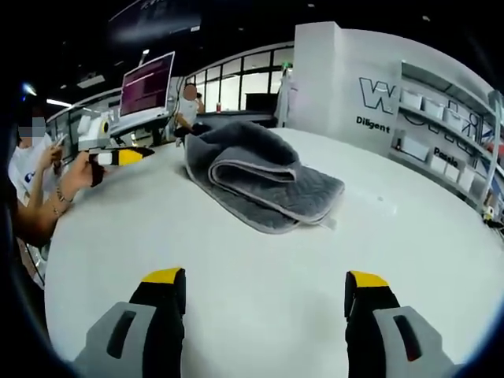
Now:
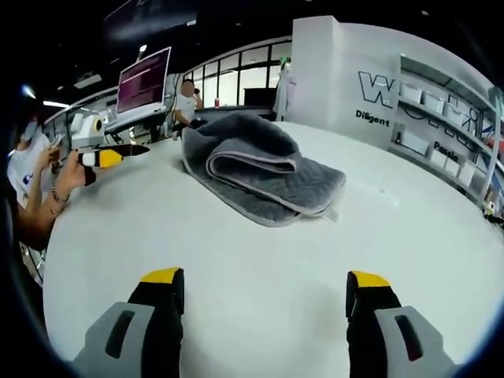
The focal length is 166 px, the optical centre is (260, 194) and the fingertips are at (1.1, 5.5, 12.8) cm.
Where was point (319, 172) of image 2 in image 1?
[318, 181]
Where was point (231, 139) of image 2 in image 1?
[234, 148]
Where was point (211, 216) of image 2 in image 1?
[213, 223]
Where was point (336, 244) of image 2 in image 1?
[334, 251]
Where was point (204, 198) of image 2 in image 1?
[206, 204]
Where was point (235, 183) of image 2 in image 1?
[236, 191]
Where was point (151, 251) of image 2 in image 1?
[154, 254]
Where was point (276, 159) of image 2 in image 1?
[276, 168]
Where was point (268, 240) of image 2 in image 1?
[268, 247]
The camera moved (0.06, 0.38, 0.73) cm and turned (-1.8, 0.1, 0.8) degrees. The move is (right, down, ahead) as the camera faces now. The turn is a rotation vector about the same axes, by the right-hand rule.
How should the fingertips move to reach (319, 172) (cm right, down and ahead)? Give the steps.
In image 1: (318, 181)
Lens distortion: small
With the camera's turn undone = (318, 181) rotated by (1.8, -0.1, -0.8) degrees = (318, 175)
Parallax in y = 175 - 172 = 3 px, too small to triangulate
Estimated depth: about 26.2 cm
Right of the camera: about 9.7 cm
Down from the camera: about -3.6 cm
Offset = (right, down, depth) - fingertips = (9.7, -3.6, 26.2) - (1.1, 5.5, 12.8) = (8.6, -9.1, 13.4) cm
Between the fingers? no
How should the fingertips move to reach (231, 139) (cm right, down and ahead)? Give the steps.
In image 1: (234, 148)
Lens distortion: small
With the camera's turn undone = (234, 148) rotated by (1.8, -0.1, -0.8) degrees = (233, 143)
Parallax in y = 143 - 139 = 4 px, too small to triangulate
Estimated depth: about 27.7 cm
Right of the camera: about -5.1 cm
Down from the camera: about -9.7 cm
Offset = (right, down, depth) - fingertips = (-5.1, -9.7, 27.7) - (1.1, 5.5, 12.8) = (-6.2, -15.2, 14.9) cm
Between the fingers? no
